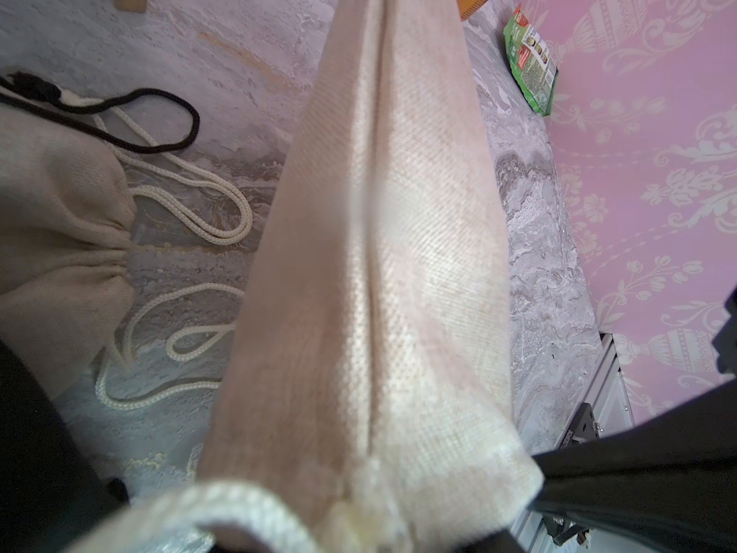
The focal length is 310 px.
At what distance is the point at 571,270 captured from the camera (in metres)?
0.550

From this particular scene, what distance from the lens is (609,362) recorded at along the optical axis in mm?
615

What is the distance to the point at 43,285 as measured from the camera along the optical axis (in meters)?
0.106

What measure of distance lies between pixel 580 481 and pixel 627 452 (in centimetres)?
1.5

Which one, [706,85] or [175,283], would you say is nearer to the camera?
[175,283]

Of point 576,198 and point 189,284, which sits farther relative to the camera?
point 576,198

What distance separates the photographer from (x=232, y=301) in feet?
0.626

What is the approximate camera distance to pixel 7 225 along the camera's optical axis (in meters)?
0.097

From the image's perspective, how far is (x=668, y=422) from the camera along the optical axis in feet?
0.279

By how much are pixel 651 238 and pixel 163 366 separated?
2.429 feet

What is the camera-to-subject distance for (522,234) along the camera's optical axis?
1.476 feet

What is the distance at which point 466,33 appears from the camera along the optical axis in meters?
0.418

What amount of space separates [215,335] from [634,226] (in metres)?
0.705

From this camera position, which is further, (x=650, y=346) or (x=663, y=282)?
(x=650, y=346)

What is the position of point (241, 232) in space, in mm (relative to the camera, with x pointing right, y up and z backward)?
(-82, 27, -199)

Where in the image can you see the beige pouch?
(381, 287)

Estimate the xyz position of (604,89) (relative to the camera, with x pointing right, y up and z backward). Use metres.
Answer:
(0.414, 0.308, -0.544)

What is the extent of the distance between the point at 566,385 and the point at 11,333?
582 mm
